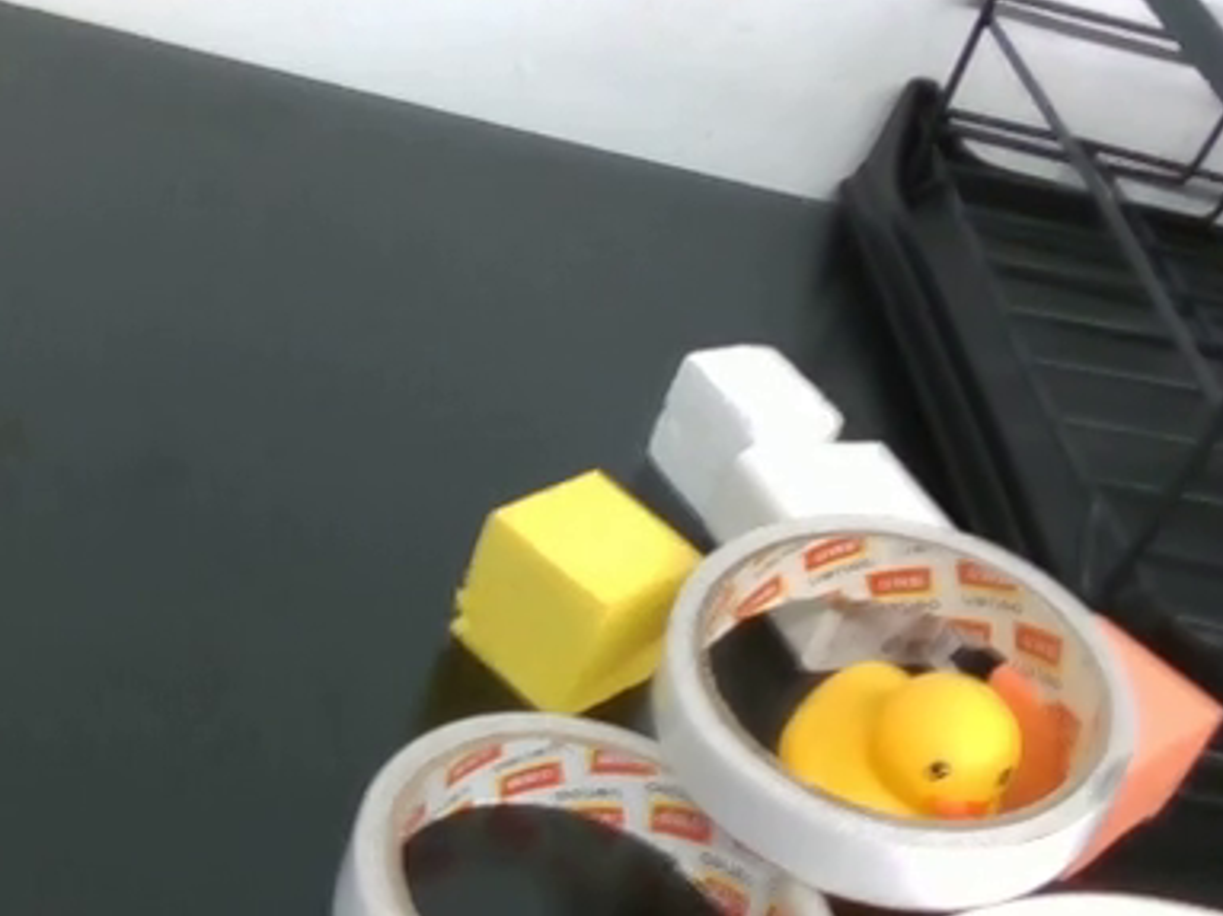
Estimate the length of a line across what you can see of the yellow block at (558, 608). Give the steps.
True size ≈ 4.9 cm
Endpoints: (501, 679), (641, 509)
Size in the image = sqrt((641 - 501)^2 + (679 - 509)^2) = 220 px
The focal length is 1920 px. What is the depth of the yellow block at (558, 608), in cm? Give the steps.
Depth = focal length * true size / size in the image = 1920 * 4.9 / 220 = 42.8 cm
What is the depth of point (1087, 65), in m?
0.67
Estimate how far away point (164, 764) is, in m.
0.39
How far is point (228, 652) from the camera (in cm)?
42.2
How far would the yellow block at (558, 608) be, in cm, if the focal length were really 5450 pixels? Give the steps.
Depth = focal length * true size / size in the image = 5450 * 4.9 / 220 = 121.4 cm
